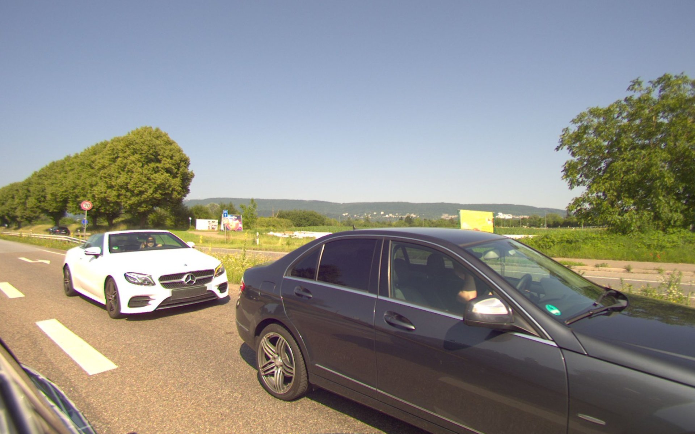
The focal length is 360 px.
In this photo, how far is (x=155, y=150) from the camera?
53.7 meters

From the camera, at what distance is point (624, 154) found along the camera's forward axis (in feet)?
70.5

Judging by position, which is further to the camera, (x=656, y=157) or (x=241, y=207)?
(x=241, y=207)

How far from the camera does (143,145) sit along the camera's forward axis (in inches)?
2095

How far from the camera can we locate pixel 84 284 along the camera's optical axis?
667cm

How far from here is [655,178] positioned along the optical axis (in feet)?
67.6

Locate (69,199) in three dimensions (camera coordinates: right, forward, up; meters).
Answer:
(-49.37, 65.42, 2.94)

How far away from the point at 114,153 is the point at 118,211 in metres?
9.09

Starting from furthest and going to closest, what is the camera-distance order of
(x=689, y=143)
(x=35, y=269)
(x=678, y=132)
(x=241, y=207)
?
(x=241, y=207) → (x=678, y=132) → (x=689, y=143) → (x=35, y=269)

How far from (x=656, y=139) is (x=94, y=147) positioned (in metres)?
78.2

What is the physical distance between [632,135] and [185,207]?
67876mm

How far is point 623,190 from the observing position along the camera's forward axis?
20.7 metres

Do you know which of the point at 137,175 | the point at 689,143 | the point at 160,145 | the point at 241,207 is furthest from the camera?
the point at 241,207

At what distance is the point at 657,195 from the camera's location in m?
19.4

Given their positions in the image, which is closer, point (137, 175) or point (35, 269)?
point (35, 269)

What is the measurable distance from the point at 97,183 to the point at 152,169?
9311 millimetres

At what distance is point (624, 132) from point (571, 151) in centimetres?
477

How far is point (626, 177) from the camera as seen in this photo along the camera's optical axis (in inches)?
804

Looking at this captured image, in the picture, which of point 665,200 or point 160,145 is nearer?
point 665,200

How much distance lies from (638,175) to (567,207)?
3.88 m

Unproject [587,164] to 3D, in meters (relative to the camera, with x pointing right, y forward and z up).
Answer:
(18.19, 26.78, 3.74)

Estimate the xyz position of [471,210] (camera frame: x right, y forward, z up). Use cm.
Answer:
(895, 2506, 34)

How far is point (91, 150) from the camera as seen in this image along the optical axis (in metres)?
66.8
